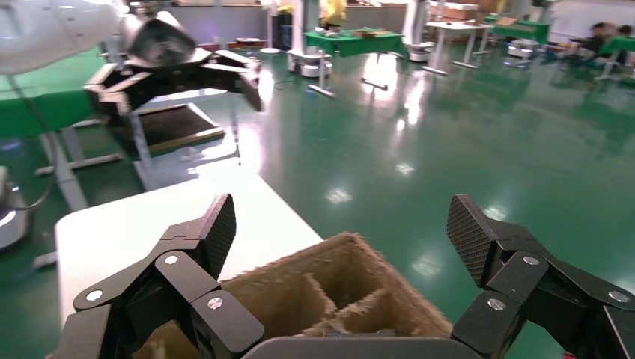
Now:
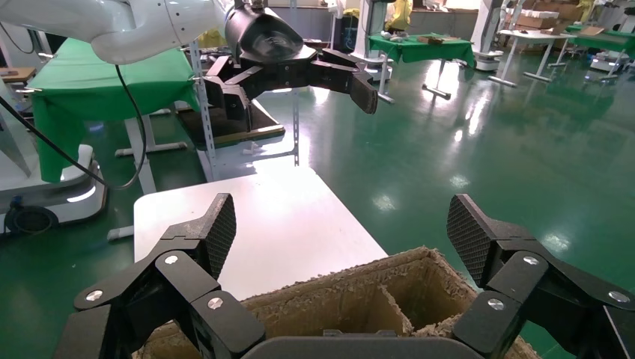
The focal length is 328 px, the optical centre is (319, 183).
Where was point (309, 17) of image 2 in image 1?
[244, 15]
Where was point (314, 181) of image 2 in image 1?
[257, 181]
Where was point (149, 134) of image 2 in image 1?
[75, 148]
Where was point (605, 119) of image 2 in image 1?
[525, 100]
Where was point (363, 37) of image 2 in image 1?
[299, 34]
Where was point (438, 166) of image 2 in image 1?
[383, 156]
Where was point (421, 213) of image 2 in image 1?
[369, 202]
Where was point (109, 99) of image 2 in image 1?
[18, 113]
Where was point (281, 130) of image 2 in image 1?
[221, 133]
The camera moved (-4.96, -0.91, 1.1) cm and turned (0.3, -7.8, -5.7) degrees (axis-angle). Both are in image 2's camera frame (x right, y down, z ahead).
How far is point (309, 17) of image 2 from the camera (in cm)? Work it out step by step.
Same point in image 1: (244, 15)
Lens distortion: small
Without the rotation = (244, 15) rotated by (-0.3, 7.8, 5.7) degrees = (306, 16)
Shift in x = 306 - 309 = -3 px, too small to triangulate
Estimated depth ≈ 593.2 cm
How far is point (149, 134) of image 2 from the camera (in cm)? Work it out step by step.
Same point in image 1: (75, 148)
Lens distortion: small
Without the rotation = (75, 148) rotated by (-0.3, 7.8, 5.7) degrees = (142, 133)
Shift in x = 142 - 149 = -7 px, too small to triangulate
Estimated depth ≈ 239.4 cm
